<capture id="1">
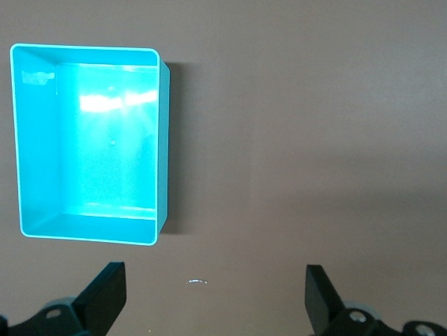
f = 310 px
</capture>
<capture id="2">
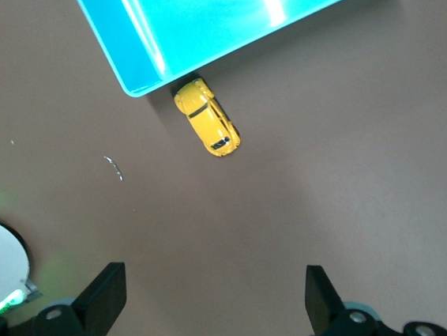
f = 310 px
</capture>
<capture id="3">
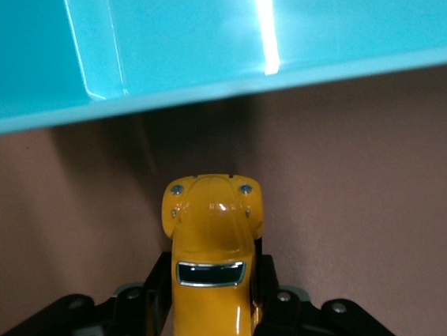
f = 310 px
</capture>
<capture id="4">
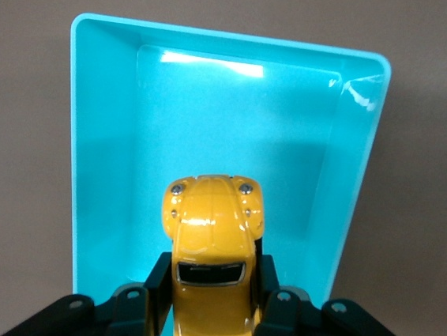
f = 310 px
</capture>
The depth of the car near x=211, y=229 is thirteen centimetres.
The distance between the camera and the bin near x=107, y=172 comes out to thirty-two centimetres.
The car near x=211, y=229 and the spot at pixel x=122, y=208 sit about twenty-six centimetres from each other.
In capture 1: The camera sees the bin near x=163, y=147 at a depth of fifty-seven centimetres.
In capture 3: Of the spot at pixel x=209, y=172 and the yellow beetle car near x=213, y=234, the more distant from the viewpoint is the spot at pixel x=209, y=172.
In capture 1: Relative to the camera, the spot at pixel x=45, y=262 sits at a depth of sixty-six centimetres.
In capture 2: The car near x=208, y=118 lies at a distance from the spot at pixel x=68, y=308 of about thirty centimetres.
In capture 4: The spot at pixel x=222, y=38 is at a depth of twenty-three centimetres.
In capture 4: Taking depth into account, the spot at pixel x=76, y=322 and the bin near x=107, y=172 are twenty-three centimetres apart.
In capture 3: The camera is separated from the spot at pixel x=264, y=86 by fifteen centimetres.
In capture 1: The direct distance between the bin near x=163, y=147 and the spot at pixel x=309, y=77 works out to thirty centimetres.
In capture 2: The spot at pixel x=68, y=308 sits eleven centimetres from the camera.
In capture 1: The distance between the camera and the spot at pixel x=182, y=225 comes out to sixty-two centimetres.
